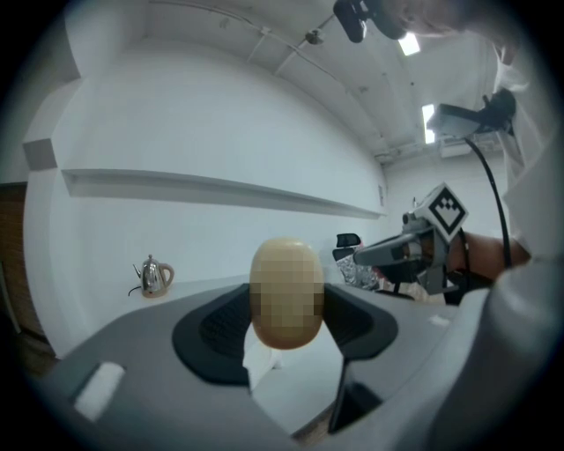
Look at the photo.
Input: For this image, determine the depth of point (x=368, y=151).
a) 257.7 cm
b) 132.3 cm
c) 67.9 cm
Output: a
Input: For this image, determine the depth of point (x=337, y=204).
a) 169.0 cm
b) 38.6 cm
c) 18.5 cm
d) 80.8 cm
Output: a
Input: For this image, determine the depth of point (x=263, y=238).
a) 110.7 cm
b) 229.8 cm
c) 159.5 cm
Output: a
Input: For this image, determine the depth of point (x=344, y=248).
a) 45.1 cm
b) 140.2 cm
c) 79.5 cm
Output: b
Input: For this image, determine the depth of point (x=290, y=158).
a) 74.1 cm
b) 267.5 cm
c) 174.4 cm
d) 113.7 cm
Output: d
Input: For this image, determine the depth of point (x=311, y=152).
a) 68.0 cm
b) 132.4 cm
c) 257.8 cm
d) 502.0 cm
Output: b
